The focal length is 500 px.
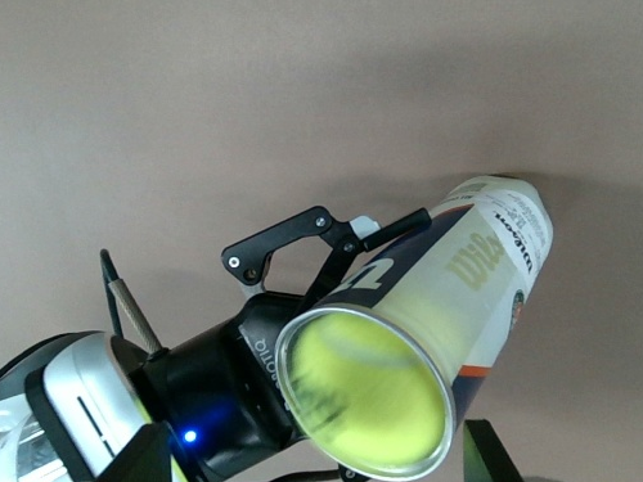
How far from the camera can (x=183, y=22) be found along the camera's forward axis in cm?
43.0

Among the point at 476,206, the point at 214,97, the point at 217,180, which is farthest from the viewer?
the point at 217,180

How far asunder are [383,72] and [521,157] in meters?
0.112

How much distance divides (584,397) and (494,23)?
0.898ft

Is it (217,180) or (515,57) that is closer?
(515,57)

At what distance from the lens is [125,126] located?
52.2 centimetres

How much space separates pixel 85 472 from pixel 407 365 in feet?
0.399

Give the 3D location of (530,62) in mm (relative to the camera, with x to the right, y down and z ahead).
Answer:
(128, -109, 298)

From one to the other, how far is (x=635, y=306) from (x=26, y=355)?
17.17 inches

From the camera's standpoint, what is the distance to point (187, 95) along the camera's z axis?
1.506ft

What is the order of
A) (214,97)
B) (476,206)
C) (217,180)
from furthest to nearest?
(217,180) > (214,97) > (476,206)

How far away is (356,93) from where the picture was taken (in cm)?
36.8

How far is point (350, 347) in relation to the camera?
0.644 ft

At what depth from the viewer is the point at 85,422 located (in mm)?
178

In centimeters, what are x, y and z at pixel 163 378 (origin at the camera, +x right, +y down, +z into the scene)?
(-7.6, 6.7, 24.5)

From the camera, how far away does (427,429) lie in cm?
17.8

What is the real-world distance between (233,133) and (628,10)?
1.011 ft

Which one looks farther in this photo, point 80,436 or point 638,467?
point 638,467

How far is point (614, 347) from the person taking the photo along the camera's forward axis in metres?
0.333

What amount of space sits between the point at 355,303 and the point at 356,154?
22.9 centimetres

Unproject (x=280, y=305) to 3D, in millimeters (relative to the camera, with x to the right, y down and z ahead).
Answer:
(-20, 32, 249)

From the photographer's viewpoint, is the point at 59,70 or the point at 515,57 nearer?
the point at 515,57

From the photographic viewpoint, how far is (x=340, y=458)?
0.201 metres
